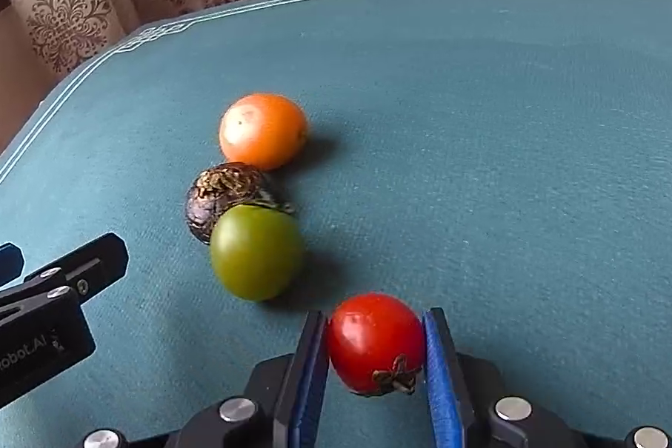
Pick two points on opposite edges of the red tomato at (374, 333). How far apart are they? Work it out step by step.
True size ≈ 2.7 cm
Endpoints: (370, 292), (381, 395)
Size in pixels = sqrt((381 - 370)^2 + (395 - 292)^2) = 104 px
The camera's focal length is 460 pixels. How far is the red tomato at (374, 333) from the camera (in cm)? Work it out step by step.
Distance from the camera = focal length * true size / size in pixels = 460 * 2.7 / 104 = 11.9 cm
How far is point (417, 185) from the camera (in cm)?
18.9
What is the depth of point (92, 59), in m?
0.402
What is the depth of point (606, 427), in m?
0.108
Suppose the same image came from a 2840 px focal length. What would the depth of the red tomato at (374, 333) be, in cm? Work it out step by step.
Distance from the camera = focal length * true size / size in pixels = 2840 * 2.7 / 104 = 73.7 cm
